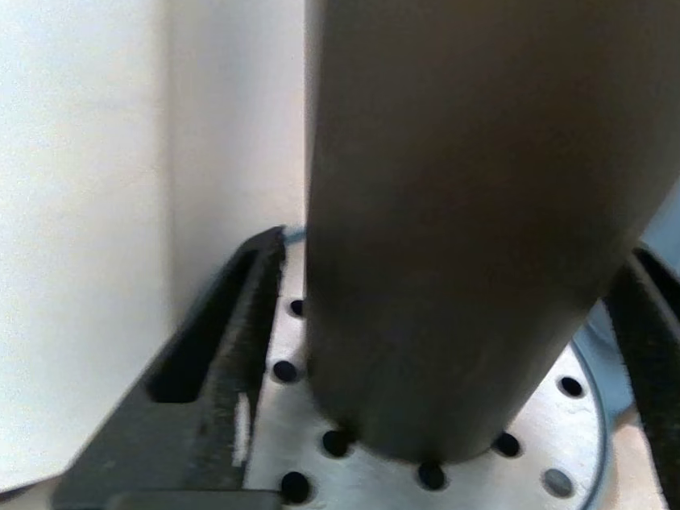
The distance from the camera to the tray @ column 375, row 484 is 12.3cm.
The distance separating point column 115, row 60 and the tray @ column 375, row 484 is roughly 11.0cm.
The range from the camera to point column 122, row 184 is 12.9cm.
Seen from the camera, point column 115, row 60 lies at a depth of 11.2cm.
The distance from the camera to point column 43, row 238 is 12.7cm.
Point column 59, row 91 sits 11.1cm from the camera.
The distance from the camera to point column 273, row 407 comes out to 11.4cm.
